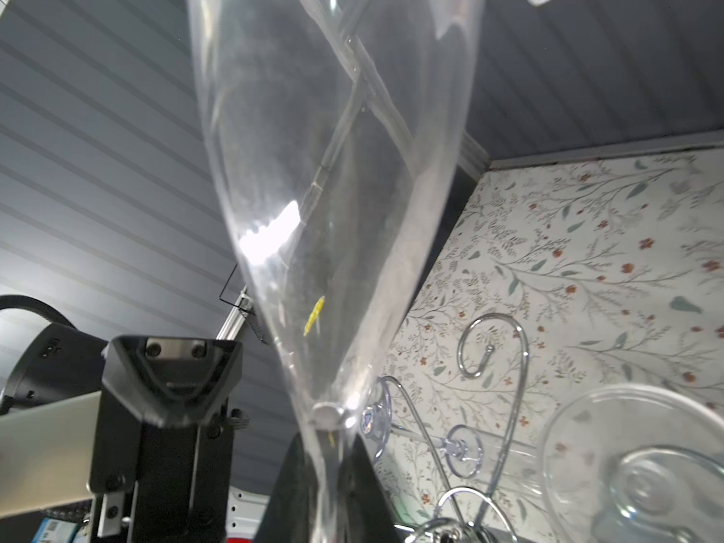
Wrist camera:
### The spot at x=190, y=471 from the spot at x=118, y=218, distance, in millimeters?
589 mm

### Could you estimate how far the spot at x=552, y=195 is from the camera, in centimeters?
The spot at x=552, y=195 sits about 66.8 cm away.

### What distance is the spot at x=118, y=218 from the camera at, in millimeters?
573 mm from the camera.

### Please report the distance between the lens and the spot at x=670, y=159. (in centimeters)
I'd say 53.5 cm.

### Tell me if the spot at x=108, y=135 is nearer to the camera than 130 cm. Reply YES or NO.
YES

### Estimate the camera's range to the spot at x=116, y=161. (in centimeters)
It's about 55.6 cm away.

